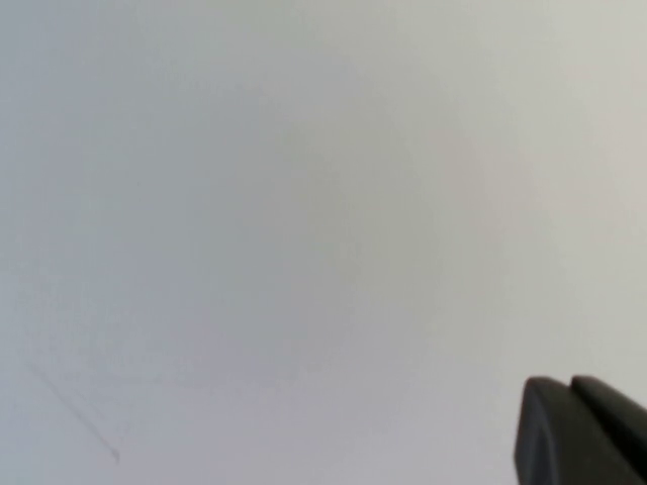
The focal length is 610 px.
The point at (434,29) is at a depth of 34.3 centimetres.
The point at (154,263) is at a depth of 34.3 centimetres.
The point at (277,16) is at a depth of 34.1 centimetres.
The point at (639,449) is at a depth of 8.9 centimetres.
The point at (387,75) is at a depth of 34.3 centimetres.
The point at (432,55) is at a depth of 34.3 centimetres.
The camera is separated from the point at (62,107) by 33.6 centimetres.
